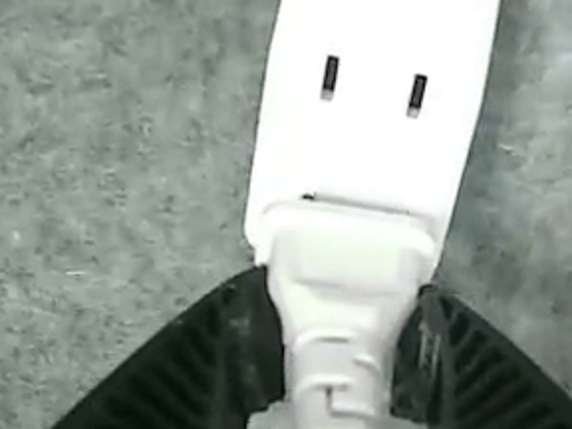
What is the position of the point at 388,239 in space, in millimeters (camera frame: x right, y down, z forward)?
(14, 3, 123)

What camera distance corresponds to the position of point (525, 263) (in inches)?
6.05

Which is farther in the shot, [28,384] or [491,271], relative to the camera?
[28,384]

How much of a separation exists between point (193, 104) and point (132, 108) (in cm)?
1.0

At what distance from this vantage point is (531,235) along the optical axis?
0.494 ft

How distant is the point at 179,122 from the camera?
0.495 ft

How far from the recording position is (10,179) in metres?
0.163

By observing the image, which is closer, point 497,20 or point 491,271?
point 497,20

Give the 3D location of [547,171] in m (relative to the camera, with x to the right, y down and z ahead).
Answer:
(0.043, -0.007, 0.144)

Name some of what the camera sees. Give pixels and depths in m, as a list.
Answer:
- white plug (334, 263): 0.123 m

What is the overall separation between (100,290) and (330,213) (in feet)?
0.211

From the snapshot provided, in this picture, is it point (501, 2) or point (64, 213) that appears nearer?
point (501, 2)

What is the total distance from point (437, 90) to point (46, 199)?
7.7cm

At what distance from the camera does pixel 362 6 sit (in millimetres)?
120

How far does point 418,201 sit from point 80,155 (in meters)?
0.064

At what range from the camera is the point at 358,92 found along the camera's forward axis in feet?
0.396

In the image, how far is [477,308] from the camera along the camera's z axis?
0.524ft

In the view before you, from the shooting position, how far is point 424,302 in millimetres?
122
